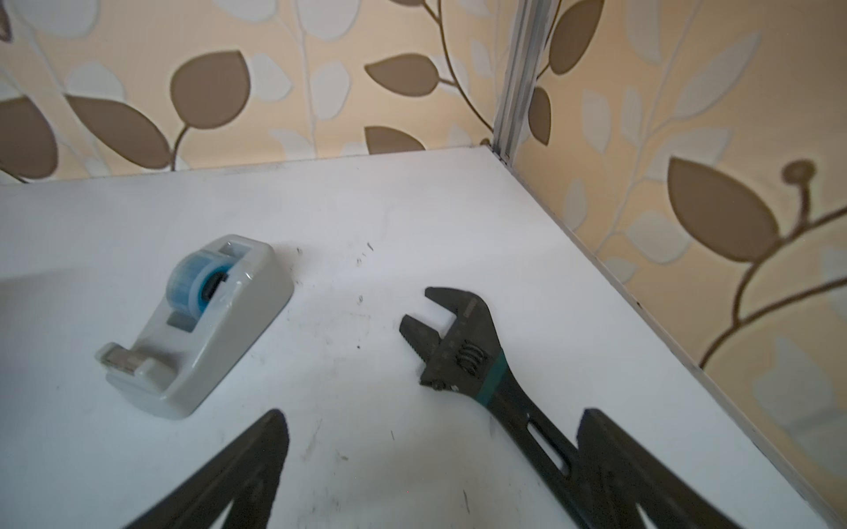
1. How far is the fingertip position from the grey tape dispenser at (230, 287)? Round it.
18 cm
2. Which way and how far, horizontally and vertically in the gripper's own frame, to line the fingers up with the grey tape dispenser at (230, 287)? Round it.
14 cm left, then 2 cm down
